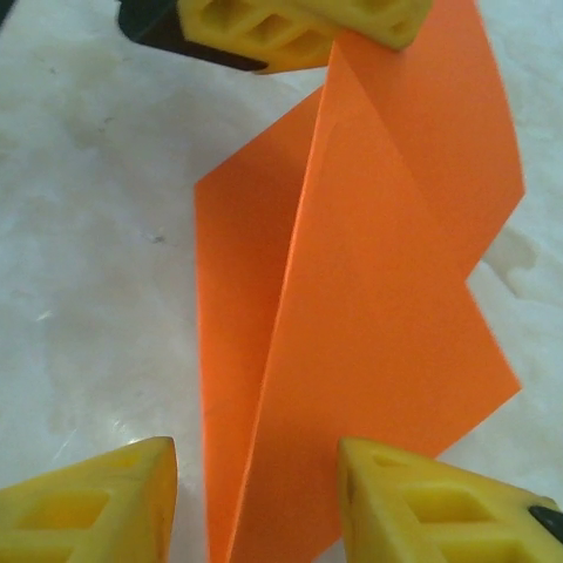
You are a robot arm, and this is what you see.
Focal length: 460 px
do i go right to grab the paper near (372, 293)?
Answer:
yes
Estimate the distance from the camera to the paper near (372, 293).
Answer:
101mm
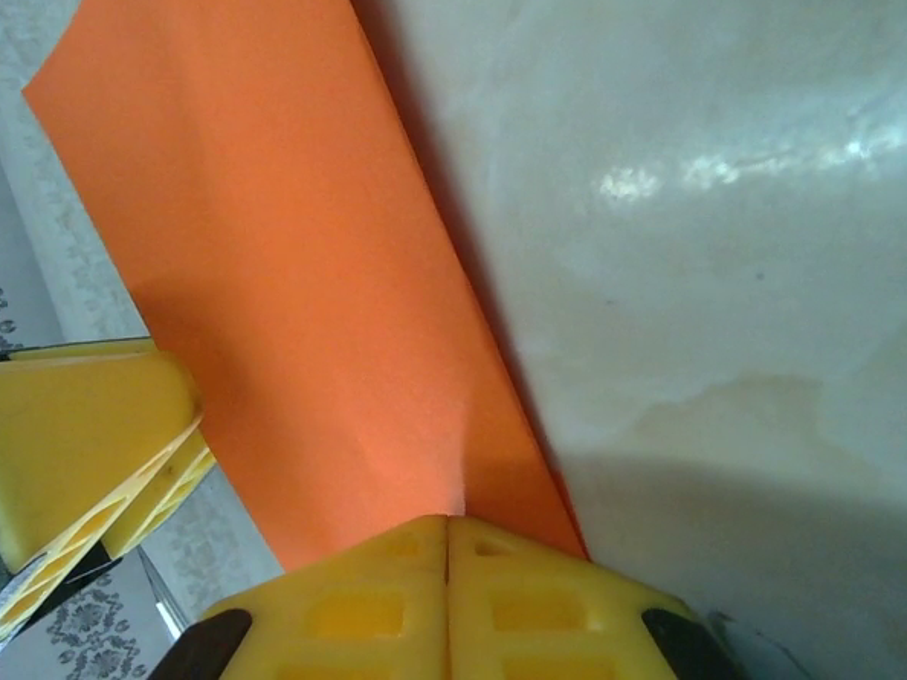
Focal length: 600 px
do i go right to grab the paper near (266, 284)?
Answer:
no
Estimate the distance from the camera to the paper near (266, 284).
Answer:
104mm
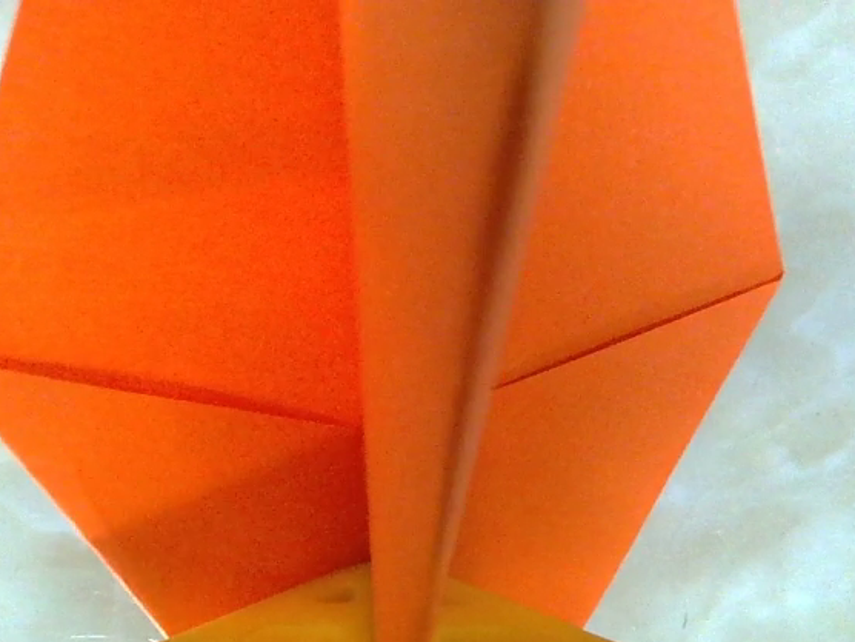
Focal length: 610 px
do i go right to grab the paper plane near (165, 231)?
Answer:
no
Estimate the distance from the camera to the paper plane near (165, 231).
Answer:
74mm
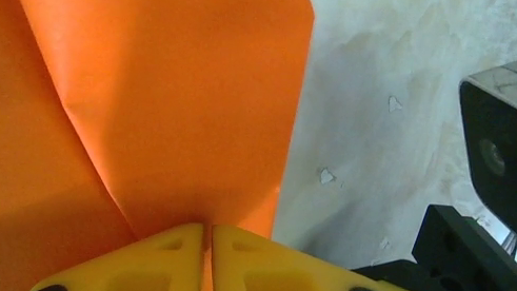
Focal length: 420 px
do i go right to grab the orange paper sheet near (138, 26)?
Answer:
no
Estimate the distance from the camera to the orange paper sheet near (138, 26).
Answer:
74mm
